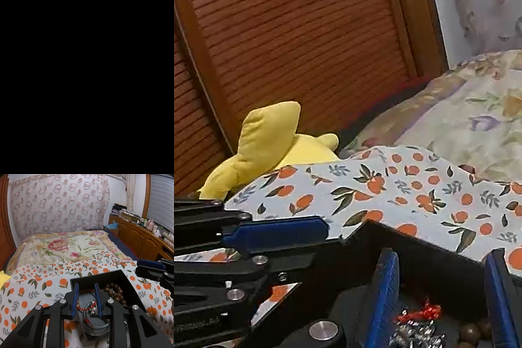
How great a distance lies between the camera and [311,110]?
106.2cm

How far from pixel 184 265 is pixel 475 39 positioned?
227.4cm

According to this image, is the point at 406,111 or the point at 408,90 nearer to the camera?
the point at 406,111

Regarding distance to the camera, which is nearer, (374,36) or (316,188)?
(316,188)

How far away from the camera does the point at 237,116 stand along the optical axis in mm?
908

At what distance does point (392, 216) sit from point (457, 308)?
0.131m

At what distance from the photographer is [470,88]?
1091mm

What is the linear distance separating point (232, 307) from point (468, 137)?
2.845 ft

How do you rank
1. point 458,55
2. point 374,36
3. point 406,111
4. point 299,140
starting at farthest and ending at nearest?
point 458,55
point 374,36
point 406,111
point 299,140

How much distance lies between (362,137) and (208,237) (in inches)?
33.43

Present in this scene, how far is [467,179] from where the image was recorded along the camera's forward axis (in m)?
0.634

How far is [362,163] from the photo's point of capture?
1.984 ft

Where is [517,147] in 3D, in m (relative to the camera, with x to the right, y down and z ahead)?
(0.409, -0.066, 0.828)

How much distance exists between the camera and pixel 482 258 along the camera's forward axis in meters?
0.256

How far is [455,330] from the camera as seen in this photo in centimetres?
21.6

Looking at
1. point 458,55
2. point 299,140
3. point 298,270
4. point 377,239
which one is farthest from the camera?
point 458,55

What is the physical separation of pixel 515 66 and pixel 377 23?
1.630 feet

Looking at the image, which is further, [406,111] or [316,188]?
[406,111]

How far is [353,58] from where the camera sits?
112.6 cm

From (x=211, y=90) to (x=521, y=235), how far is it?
75.4 cm

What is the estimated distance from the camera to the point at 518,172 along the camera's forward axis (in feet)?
2.455

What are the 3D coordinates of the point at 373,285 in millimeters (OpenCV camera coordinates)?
(6, 31, 100)

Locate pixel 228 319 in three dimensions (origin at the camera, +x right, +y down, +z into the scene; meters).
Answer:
(-0.046, 0.051, 0.122)
